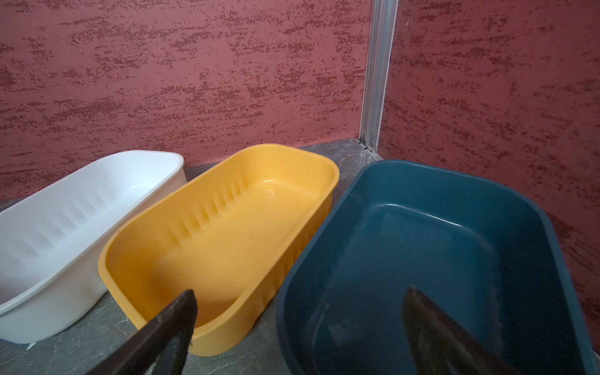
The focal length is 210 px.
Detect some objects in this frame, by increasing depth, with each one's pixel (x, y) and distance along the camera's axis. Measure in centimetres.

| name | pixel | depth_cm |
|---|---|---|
| dark teal plastic bin | [487, 255] | 23.1 |
| yellow plastic bin | [231, 235] | 27.6 |

